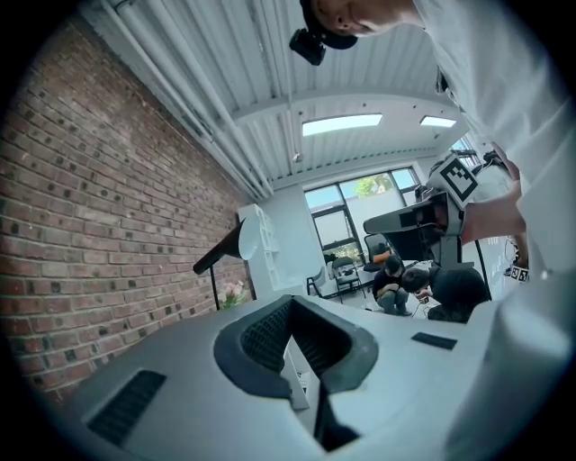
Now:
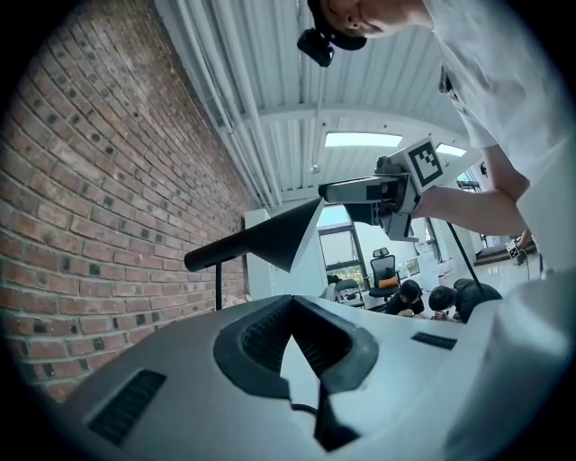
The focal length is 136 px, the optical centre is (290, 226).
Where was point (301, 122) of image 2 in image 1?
[277, 116]
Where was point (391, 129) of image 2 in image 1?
[371, 107]
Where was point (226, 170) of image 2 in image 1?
[214, 175]
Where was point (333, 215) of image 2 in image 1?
[324, 197]
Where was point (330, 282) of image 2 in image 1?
[327, 260]
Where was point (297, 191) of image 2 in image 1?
[287, 178]
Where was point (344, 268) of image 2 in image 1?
[340, 247]
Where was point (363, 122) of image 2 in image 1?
[340, 104]
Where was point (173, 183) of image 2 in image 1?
[171, 204]
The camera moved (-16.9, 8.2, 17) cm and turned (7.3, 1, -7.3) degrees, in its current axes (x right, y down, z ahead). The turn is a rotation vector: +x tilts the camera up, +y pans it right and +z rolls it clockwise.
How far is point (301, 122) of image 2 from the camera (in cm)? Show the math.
Match in image 1: (277, 116)
Lens distortion: too large to triangulate
Estimated depth ≈ 160.6 cm
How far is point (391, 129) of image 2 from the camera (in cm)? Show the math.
Match in image 1: (371, 107)
Lens distortion: too large to triangulate
Estimated depth ≈ 166.2 cm
